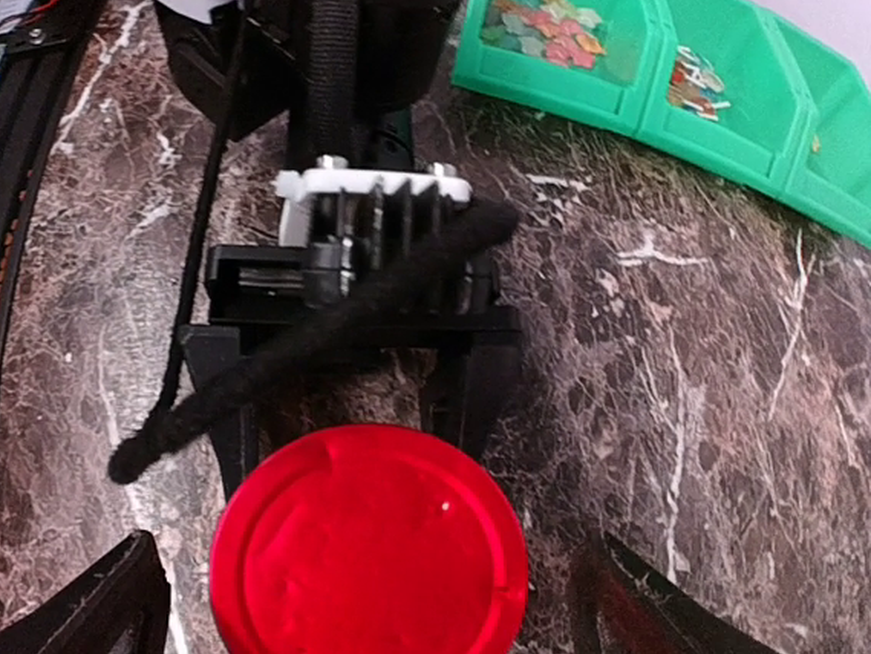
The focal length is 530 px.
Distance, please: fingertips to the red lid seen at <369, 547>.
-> 0.007 m
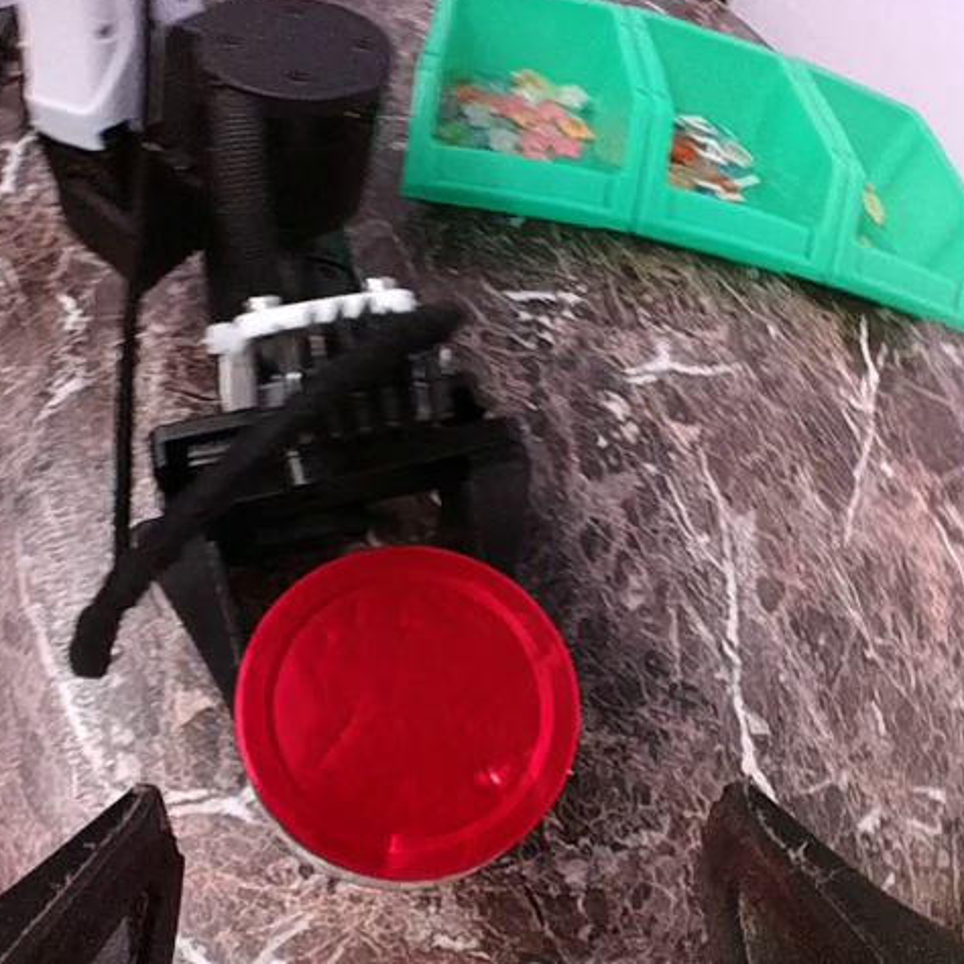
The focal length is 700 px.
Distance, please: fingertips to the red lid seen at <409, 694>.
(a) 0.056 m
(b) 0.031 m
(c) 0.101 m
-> b
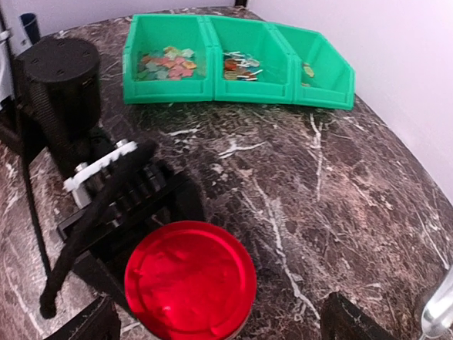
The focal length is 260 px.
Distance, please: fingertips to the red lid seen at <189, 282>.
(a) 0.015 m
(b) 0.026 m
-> b
